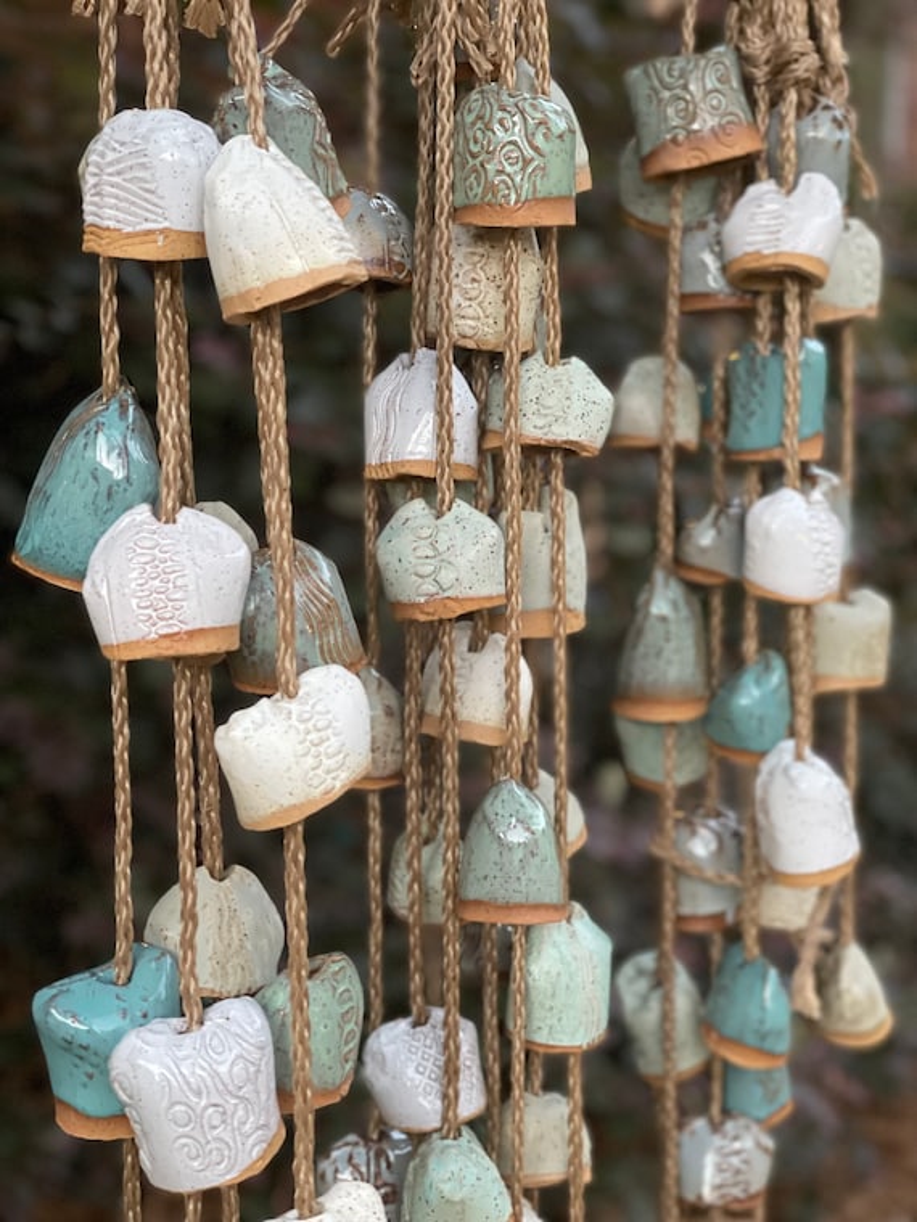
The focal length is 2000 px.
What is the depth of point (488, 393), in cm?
74.2
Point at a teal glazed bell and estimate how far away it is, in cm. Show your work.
Position in the image: (87, 486)
Opposite edges: (37, 576), (135, 393)
Apparent size = sqrt((135 - 37)^2 + (576 - 393)^2) = 208 px
Real size ≈ 7.0 cm
Distance from the camera = focal length * real size / apparent size = 2000 * 7.0 / 208 = 67.3 cm
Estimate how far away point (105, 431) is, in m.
0.67
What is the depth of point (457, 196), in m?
0.71
